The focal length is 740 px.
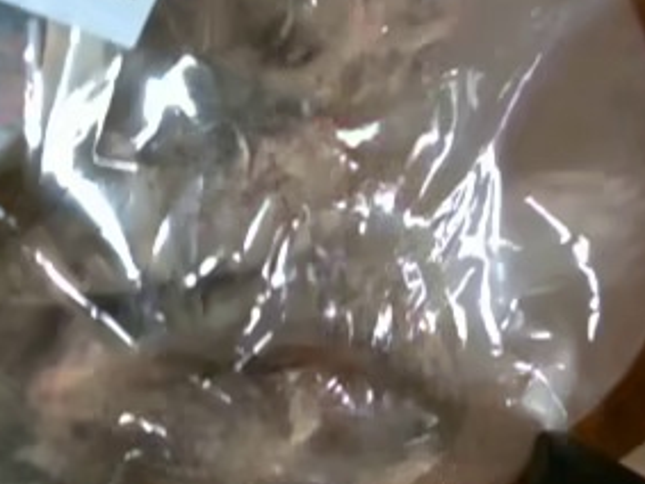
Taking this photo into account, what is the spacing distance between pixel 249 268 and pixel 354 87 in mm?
34

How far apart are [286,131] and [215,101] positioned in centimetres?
1.3

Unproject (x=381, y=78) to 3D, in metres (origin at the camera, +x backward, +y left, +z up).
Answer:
(-0.123, -0.009, 0.026)

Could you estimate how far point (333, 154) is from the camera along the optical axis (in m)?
0.124

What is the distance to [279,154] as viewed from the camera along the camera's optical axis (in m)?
0.121

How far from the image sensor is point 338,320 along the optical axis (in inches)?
5.15

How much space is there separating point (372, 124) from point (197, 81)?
0.030 meters

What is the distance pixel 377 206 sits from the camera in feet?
0.422

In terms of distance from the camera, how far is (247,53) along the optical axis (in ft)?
0.378

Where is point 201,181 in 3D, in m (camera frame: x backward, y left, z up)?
(-0.118, 0.020, 0.010)

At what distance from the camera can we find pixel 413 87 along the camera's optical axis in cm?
12.5

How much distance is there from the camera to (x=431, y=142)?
0.129 metres

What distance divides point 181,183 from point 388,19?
0.042 m

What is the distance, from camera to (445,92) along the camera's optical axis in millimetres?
127

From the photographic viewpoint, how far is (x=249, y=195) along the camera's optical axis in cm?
12.1

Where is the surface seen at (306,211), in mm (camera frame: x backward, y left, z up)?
(-125, 3, 5)
